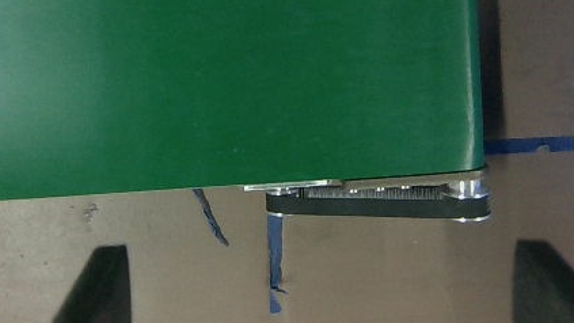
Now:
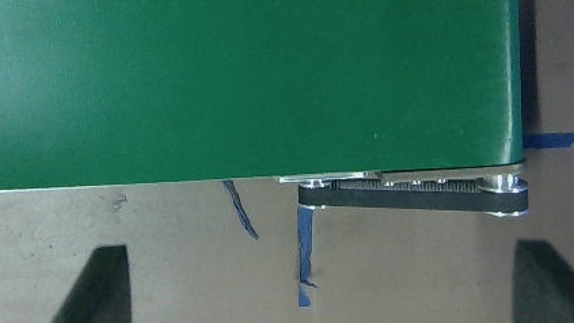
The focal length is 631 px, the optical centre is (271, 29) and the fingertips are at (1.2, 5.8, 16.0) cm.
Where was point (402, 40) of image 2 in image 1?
[366, 48]
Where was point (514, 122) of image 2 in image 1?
[476, 129]
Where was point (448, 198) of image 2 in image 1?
[412, 205]
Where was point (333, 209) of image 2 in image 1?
[301, 217]
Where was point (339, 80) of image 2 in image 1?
[305, 89]
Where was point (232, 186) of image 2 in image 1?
[202, 195]
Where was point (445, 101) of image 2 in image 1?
[409, 108]
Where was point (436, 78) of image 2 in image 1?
[399, 85]
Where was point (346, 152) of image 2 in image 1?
[311, 161]
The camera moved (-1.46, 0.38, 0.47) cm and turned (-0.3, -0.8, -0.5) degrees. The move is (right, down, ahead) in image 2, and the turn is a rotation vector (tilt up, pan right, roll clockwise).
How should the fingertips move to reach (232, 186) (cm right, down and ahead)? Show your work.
In image 1: (202, 195)
Lens distortion: small
Corrected for the turn = (202, 195) rotated by (0.3, 0.8, 0.5) degrees = (210, 191)
Disparity in x = 210 - 232 = -22 px
Pixels from centre = 210 - 271 = -61 px
Depth = (focal length · move right - pixels from centre · move ahead) / disparity = (631 · (-1.46) - (-61) · 0.47) / (-22) = (-921.26 - (-28.67)) / (-22) = -892.59 / (-22) = 40.6 cm
Right of the camera = (x - centre x) · depth / focal length = (232 - 271) · 40.6 / 631 = -2.5 cm
Down from the camera = (y - centre y) · depth / focal length = (186 - 29) · 40.6 / 631 = 10.1 cm
Offset = (right, down, depth) - fingertips = (-2.5, 10.1, 40.6) - (1.2, 5.8, 16.0) = (-3.7, 4.3, 24.6) cm
Between the fingers? no
